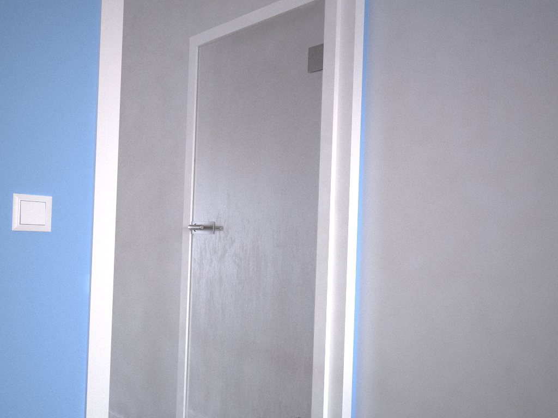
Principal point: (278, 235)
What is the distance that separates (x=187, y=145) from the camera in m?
2.47

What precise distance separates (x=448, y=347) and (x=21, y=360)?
127cm

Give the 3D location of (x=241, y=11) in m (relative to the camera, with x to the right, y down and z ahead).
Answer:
(-0.19, -1.15, 2.48)

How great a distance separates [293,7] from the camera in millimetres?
2014

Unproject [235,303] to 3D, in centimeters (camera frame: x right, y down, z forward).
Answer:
(-20, 31, 221)

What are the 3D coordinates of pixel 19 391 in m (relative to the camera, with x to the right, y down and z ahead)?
(-0.56, 0.34, 1.05)

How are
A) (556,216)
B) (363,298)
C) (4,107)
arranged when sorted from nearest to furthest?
(4,107)
(556,216)
(363,298)

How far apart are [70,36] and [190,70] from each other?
4.64 ft

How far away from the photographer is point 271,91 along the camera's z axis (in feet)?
6.89

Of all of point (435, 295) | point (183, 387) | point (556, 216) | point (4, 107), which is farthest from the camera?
point (183, 387)

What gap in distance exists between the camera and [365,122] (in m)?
1.90

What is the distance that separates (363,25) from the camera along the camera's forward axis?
1870mm

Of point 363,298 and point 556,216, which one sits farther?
point 363,298

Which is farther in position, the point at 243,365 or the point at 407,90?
the point at 243,365

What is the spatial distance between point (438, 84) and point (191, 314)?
155 centimetres

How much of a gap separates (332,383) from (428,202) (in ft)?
2.55

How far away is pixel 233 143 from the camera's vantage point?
2.26 metres

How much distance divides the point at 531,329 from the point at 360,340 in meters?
0.64

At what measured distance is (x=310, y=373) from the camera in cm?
191

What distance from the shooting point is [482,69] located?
5.14ft

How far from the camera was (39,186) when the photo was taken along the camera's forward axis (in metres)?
1.07

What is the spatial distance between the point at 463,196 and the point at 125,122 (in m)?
2.54

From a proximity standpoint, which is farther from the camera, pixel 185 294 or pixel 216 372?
pixel 185 294
